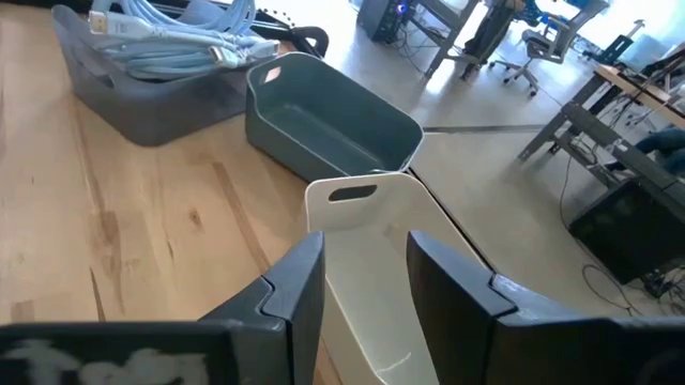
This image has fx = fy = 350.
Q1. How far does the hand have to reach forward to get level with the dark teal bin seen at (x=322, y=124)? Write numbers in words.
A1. forty centimetres

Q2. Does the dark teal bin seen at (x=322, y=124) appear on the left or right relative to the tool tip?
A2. left

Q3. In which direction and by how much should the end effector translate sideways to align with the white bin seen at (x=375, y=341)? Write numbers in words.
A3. right by two centimetres

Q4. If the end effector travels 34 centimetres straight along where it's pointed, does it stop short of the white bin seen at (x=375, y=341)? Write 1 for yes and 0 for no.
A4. 0

